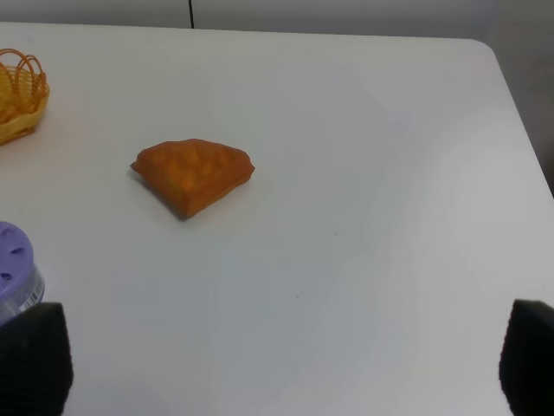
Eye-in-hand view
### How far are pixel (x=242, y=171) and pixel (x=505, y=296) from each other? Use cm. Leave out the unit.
25.6

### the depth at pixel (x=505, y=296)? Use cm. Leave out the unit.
44.2

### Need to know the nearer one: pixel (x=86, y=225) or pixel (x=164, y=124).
pixel (x=86, y=225)

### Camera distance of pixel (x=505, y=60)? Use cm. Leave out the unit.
75.8

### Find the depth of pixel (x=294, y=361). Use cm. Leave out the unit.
40.1

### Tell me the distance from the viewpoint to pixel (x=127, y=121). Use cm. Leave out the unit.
56.7

